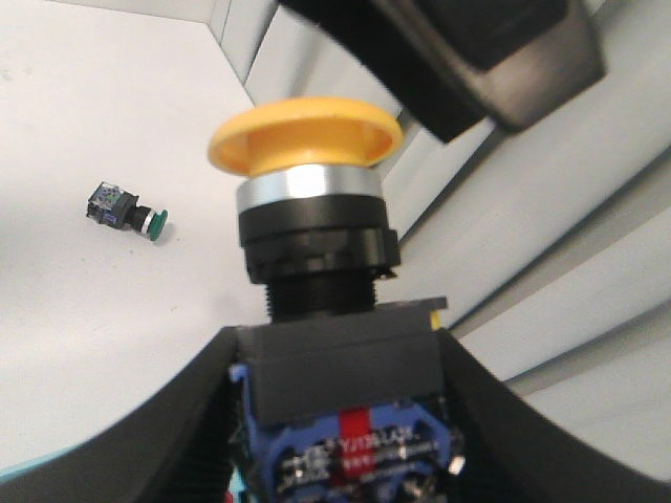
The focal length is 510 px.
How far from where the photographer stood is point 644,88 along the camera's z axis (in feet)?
1.263

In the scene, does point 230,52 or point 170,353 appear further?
point 230,52

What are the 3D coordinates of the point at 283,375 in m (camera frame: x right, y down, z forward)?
(-0.008, 0.022, 0.085)

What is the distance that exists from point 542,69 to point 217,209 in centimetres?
58.8

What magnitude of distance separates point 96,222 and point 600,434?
1.775 ft

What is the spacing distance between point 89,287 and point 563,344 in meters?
0.464

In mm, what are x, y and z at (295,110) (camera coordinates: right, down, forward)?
(-7, -24, 97)

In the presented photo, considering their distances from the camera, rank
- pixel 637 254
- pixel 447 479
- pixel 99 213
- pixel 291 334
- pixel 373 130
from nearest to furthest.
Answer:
pixel 447 479, pixel 291 334, pixel 373 130, pixel 637 254, pixel 99 213

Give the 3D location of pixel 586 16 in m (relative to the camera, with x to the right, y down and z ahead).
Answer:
(0.051, -0.045, 0.104)

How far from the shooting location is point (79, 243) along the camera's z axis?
54.2 cm

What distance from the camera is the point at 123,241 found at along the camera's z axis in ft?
1.865

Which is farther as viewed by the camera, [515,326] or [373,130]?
[515,326]

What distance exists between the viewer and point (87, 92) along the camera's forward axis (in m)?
0.675

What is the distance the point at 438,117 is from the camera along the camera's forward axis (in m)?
0.121

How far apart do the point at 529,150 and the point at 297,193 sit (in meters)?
0.435

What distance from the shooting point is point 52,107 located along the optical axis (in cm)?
63.4

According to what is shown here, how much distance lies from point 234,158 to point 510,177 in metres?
0.432

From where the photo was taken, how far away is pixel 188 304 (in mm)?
565

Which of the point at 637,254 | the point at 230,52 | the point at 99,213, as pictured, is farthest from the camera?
the point at 230,52

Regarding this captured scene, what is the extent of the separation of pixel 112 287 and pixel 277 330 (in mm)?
497

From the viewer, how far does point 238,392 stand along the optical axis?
9.5 cm

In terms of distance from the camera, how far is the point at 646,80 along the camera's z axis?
1.254ft
